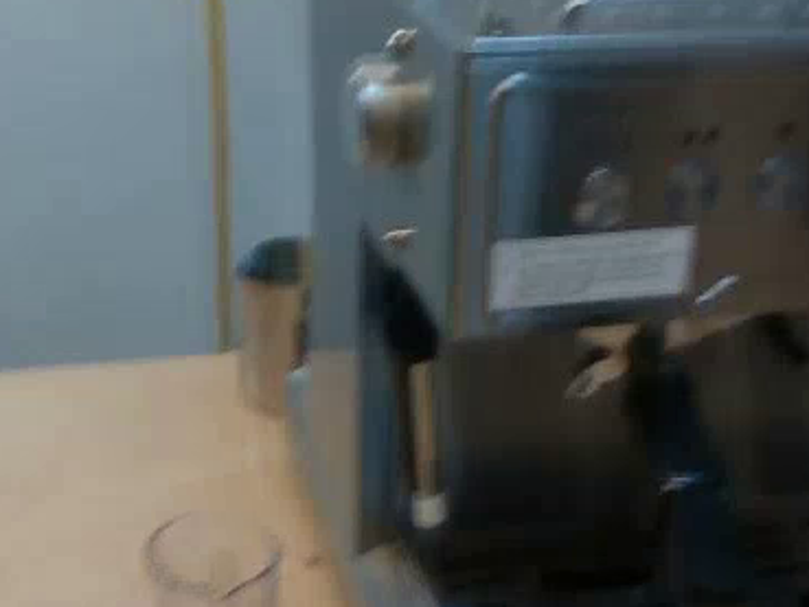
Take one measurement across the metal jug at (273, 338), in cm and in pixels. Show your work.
True span ≈ 10.5 cm
Edge pixels: (271, 240), (275, 415)
Span in the image = √((275 - 271)² + (415 - 240)²) = 175 px
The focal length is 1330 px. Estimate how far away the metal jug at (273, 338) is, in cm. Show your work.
Depth = focal length × true span / span in the image = 1330 × 10.5 / 175 = 79.8 cm
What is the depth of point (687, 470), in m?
0.428
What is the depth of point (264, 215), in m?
1.274
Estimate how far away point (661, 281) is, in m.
0.446
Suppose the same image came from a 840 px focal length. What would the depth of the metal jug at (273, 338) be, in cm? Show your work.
Depth = focal length × true span / span in the image = 840 × 10.5 / 175 = 50.4 cm
